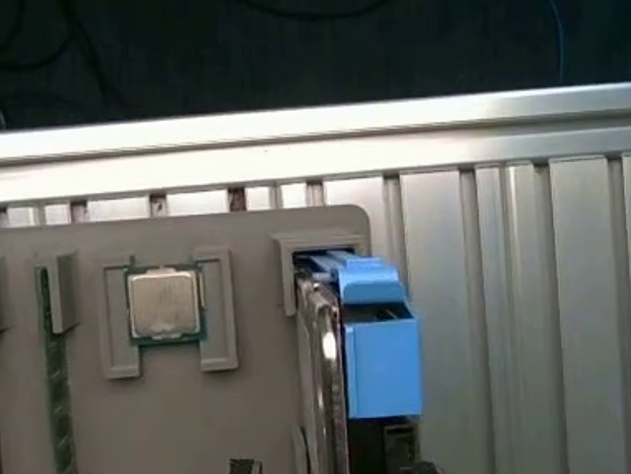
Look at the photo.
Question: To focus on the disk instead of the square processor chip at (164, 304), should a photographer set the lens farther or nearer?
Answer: nearer

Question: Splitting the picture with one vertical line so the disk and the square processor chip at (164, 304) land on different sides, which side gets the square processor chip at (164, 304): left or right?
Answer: left

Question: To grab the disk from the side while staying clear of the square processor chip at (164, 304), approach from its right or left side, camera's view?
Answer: right

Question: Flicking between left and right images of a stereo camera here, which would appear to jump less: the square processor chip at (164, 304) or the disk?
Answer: the square processor chip

